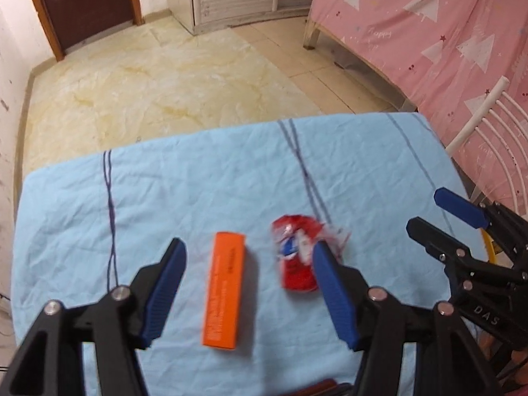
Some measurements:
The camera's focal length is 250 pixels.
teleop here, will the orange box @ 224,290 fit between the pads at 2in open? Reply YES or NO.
YES
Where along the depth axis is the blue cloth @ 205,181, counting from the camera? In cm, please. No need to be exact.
24cm
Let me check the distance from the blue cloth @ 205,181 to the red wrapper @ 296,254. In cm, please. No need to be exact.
11cm
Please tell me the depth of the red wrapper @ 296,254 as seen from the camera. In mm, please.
182mm
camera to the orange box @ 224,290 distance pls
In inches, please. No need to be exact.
7in
